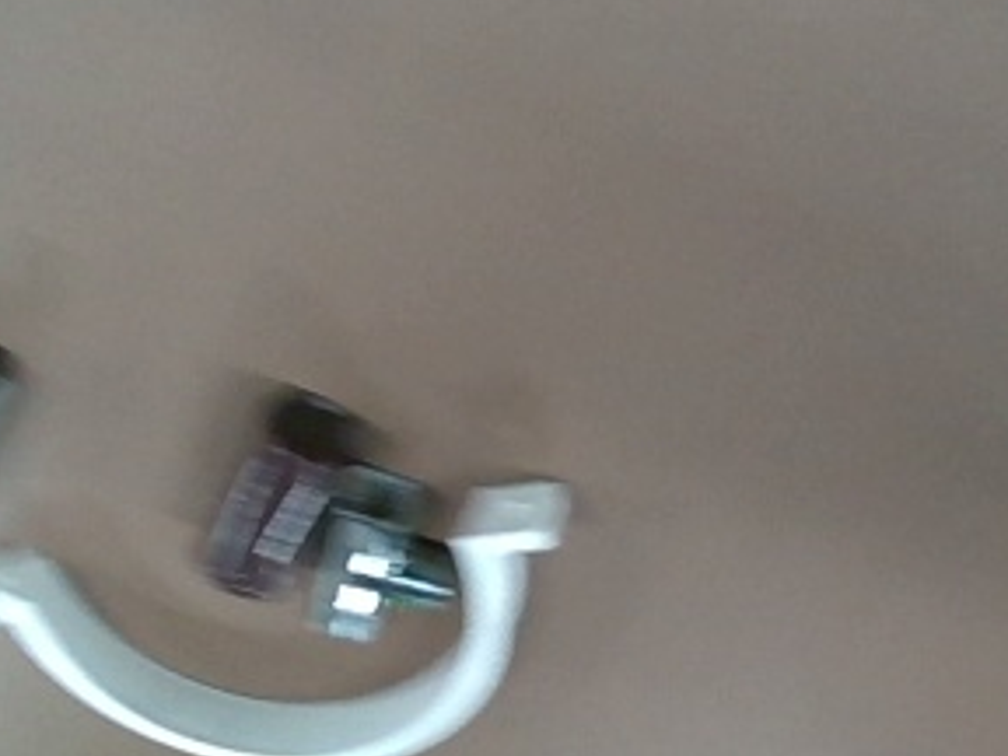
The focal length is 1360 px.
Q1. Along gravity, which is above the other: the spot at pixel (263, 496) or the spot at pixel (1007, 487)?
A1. The spot at pixel (263, 496).

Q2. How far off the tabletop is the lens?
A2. 32.5 cm.

